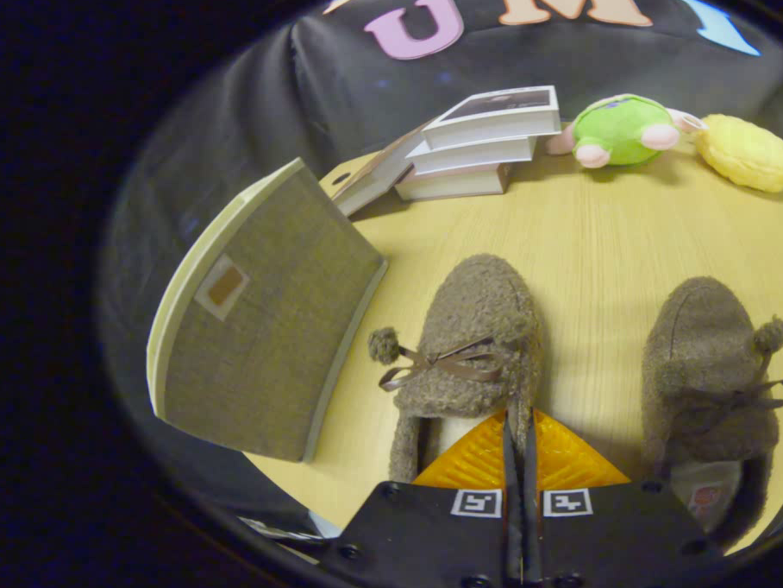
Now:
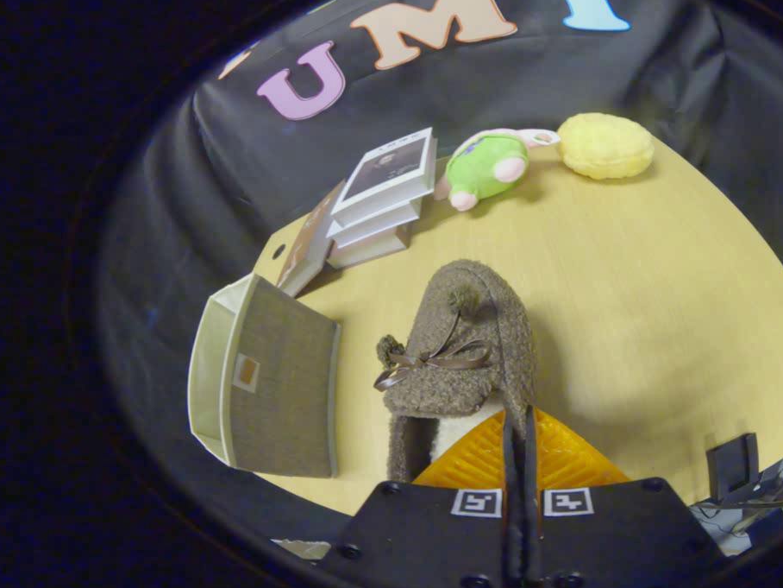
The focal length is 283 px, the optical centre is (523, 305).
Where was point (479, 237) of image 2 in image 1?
[598, 203]
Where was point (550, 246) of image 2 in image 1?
[691, 234]
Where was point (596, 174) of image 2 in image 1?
[739, 177]
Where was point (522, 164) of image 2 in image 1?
[676, 135]
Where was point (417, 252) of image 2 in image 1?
[516, 201]
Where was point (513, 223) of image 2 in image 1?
[641, 199]
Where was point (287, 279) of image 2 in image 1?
[341, 195]
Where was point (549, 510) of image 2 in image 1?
on the gripper
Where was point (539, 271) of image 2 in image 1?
[678, 259]
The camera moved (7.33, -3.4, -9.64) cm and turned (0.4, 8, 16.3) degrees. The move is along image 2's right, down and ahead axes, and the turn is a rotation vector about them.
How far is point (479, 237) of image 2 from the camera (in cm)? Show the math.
Match in image 1: (598, 203)
Lens distortion: too large to triangulate
Depth by eye ≈ 39.9 cm
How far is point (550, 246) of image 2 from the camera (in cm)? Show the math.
Match in image 1: (691, 234)
Lens distortion: too large to triangulate
Depth by eye ≈ 36.6 cm
